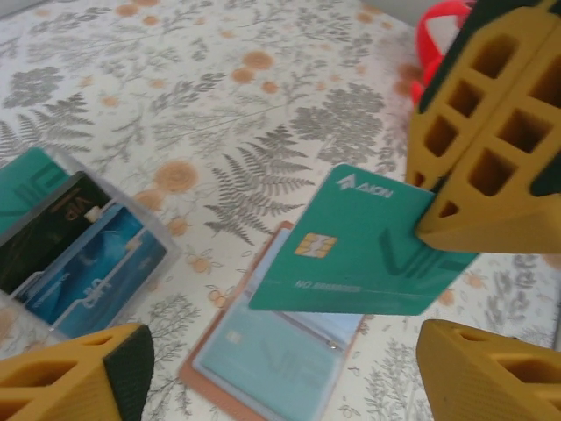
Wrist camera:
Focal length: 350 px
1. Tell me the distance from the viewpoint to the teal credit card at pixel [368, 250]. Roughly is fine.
About 0.11 m from the camera.
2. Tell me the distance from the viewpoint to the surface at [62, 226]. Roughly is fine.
About 0.25 m from the camera.
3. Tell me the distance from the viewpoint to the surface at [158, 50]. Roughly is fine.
About 0.44 m from the camera.
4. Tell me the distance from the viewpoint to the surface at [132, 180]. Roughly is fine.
About 0.33 m from the camera.
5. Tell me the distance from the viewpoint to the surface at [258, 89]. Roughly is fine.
About 0.43 m from the camera.
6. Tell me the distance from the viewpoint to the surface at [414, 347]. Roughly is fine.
About 0.29 m from the camera.
